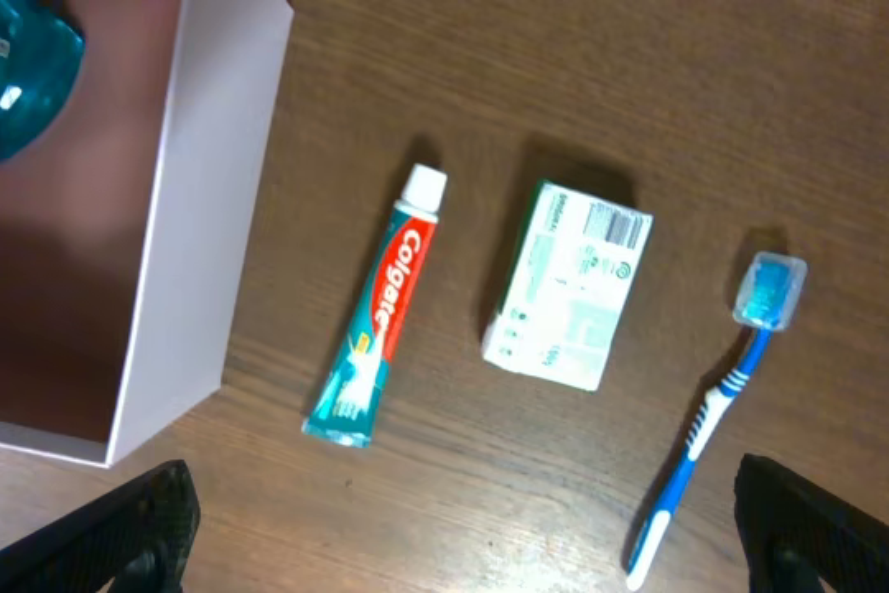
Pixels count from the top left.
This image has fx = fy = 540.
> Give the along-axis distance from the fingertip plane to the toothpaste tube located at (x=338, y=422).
14.5 centimetres
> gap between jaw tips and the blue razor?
22.4 centimetres
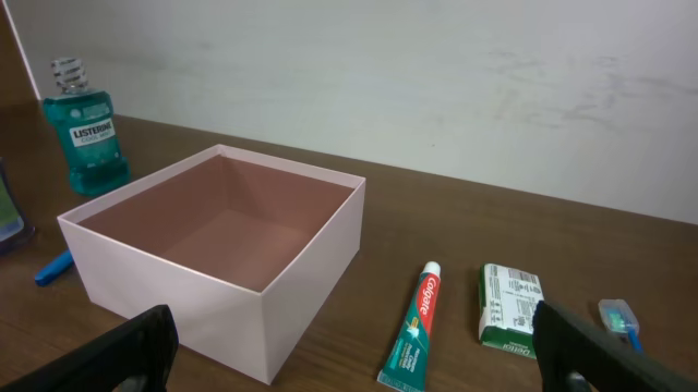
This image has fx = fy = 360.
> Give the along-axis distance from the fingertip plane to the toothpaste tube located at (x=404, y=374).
11.3 centimetres
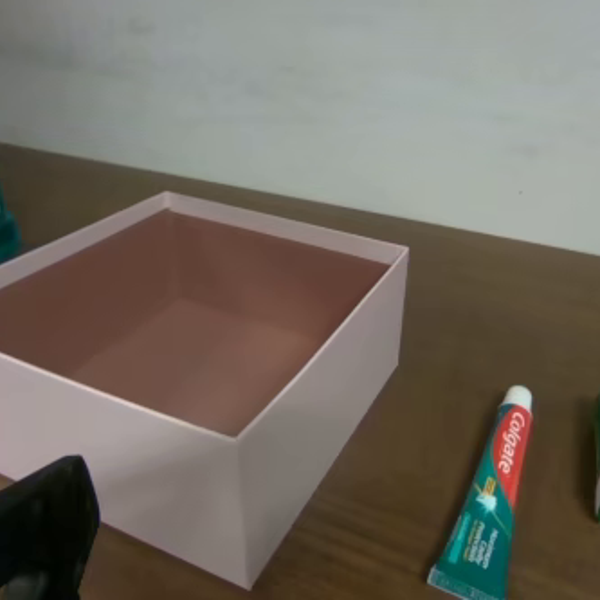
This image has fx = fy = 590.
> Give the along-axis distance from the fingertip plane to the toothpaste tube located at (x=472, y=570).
11.3 centimetres
